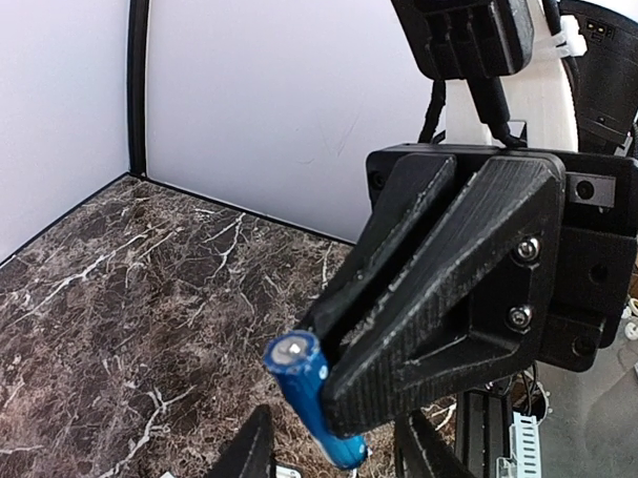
If you traced a finger across the picture starting from its right side, would it hit the blue battery located at (295, 359) after the small screw located at (529, 247)? Format: JSON
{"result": "yes"}
In the camera's view, which way would the blue battery located at (295, 359) need to slide to line up with the small screw located at (529, 247): left or right? Format: JSON
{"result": "right"}
